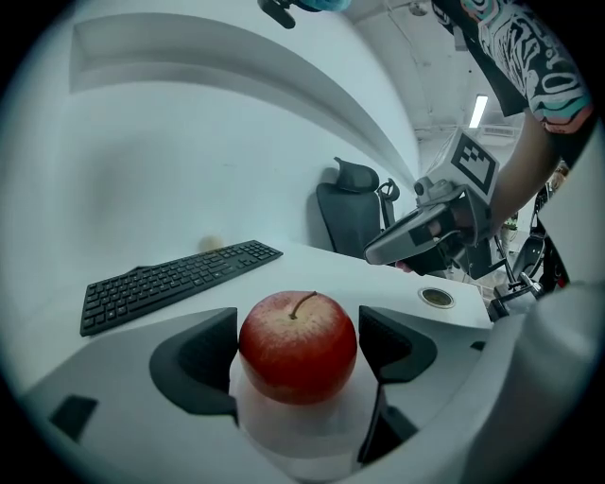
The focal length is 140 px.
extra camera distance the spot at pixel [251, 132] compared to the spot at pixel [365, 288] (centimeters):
17.3
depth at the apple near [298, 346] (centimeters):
6.6
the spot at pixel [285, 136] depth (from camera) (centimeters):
51.2
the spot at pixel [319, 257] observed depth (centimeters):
40.9
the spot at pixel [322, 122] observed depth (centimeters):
63.5
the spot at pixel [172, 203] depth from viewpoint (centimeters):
31.1
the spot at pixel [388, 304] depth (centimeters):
20.0
